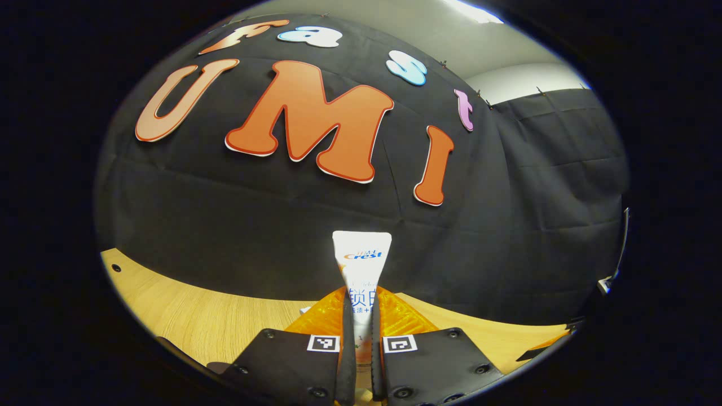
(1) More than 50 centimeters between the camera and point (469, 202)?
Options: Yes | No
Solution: Yes
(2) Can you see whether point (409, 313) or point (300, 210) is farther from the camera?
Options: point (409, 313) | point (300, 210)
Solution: point (300, 210)
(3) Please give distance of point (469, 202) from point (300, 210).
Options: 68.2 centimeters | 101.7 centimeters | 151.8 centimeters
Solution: 68.2 centimeters
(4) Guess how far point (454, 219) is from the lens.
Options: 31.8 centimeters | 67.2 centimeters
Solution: 67.2 centimeters
